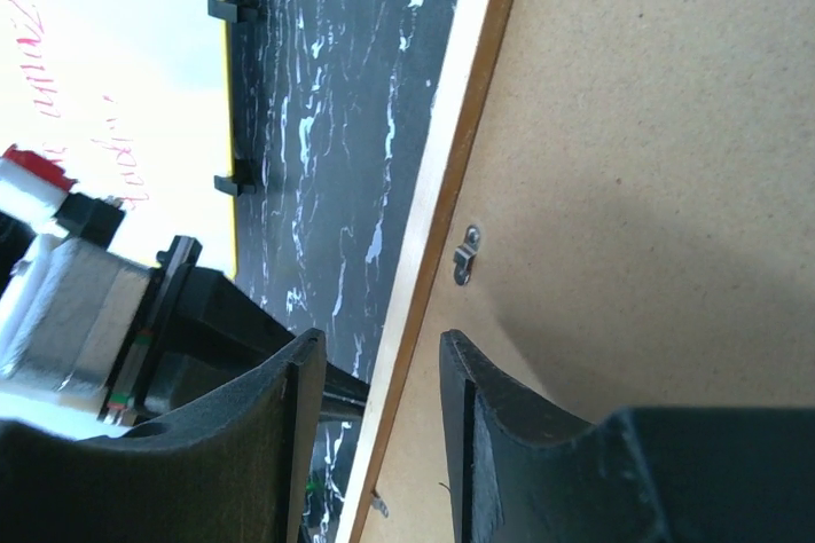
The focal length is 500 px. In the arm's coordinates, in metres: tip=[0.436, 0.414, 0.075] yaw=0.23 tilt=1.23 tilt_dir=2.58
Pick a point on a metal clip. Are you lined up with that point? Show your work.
Metal clip: pixel (467, 251)
Where the gripper would land, going straight down: (484, 324)
Offset right in the image ≈ -0.008 m
Offset up in the image ≈ 0.024 m
Image right, in the arm's axes = (cos(yaw), sin(yaw)) = (cos(0.23), sin(0.23)) = (0.974, 0.228)
Image up, in the arm's axes = (-sin(yaw), cos(yaw)) = (-0.228, 0.974)
Move = offset right × image right + offset up × image up = -0.008 × (0.974, 0.228) + 0.024 × (-0.228, 0.974) = (-0.013, 0.022) m
Goal = tip + move = (0.436, 0.414) + (-0.013, 0.022) = (0.423, 0.436) m
Distance to move = √((-0.013)² + 0.022²) = 0.026 m
Lined up (within 0.02 m)? 0.026 ≥ 0.02, so no
